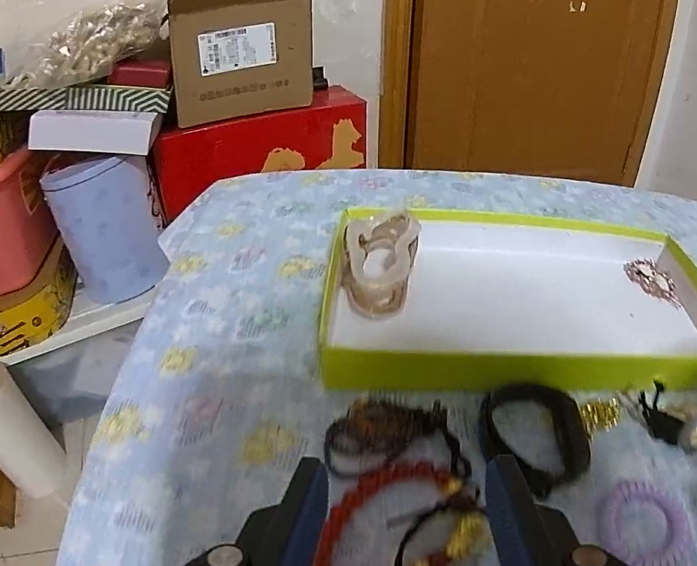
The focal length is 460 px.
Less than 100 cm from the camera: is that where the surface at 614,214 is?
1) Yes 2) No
1
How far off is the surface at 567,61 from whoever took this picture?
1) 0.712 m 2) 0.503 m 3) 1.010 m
3
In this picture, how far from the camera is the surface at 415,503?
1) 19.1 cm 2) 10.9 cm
1
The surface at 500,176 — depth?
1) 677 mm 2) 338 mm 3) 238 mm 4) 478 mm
4
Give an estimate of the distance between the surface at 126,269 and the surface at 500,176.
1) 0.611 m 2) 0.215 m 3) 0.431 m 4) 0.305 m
1
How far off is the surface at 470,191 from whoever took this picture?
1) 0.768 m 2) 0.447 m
2
